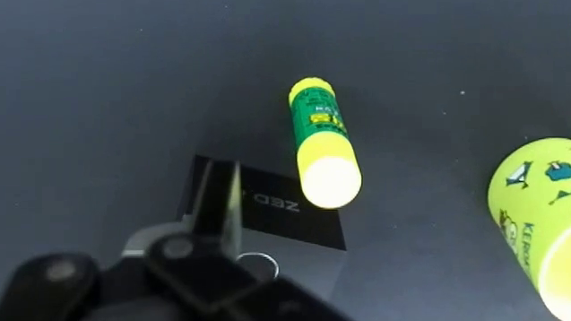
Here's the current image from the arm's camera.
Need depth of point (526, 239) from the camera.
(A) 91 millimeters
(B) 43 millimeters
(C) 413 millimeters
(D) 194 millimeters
(C)

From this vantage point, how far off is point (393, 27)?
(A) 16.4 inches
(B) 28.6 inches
(A)

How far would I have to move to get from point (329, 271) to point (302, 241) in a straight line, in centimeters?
2.8 centimeters

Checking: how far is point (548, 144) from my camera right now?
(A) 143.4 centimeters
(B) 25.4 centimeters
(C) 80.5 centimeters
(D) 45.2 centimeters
(D)

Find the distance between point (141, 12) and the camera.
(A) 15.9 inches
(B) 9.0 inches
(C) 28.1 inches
(A)

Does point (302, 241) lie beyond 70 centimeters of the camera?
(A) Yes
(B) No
(B)

